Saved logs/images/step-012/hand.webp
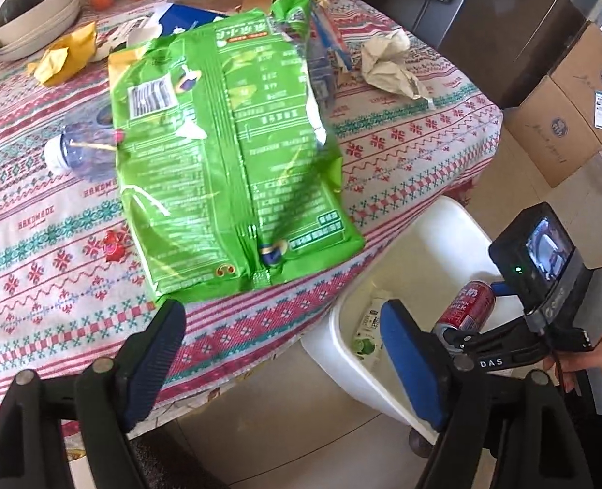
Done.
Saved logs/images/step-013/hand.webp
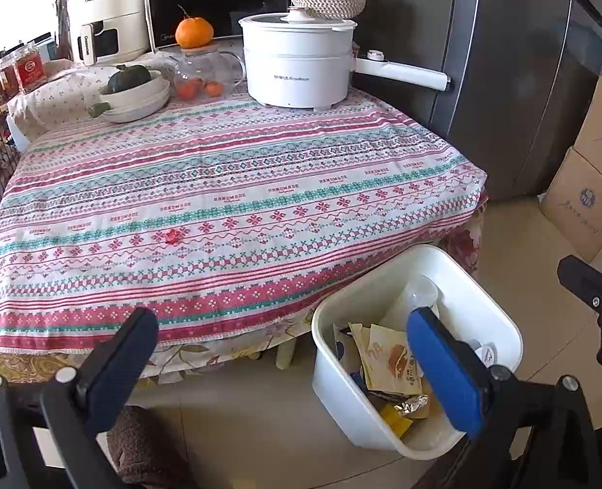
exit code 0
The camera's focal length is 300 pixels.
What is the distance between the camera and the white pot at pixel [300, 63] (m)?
~0.45 m
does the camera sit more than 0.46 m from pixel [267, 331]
No
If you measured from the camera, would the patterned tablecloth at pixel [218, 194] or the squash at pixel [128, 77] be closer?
The patterned tablecloth
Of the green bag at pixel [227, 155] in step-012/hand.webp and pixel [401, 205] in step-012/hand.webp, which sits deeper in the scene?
Pixel [401, 205] in step-012/hand.webp
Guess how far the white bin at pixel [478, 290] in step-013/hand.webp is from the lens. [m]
~0.34 m
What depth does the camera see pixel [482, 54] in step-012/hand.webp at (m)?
~0.47 m
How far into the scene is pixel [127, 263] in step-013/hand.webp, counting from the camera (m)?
~0.28 m
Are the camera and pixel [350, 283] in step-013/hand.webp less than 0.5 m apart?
Yes
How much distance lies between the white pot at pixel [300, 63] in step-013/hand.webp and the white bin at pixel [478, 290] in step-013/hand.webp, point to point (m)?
~0.46 m
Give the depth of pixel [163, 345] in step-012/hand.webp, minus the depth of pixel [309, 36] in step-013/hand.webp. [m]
-0.32 m
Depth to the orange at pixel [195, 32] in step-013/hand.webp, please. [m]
~0.45 m
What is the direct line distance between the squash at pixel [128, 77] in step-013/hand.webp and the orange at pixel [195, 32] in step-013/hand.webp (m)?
~0.17 m
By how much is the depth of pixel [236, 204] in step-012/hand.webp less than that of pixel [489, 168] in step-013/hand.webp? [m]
0.53 m
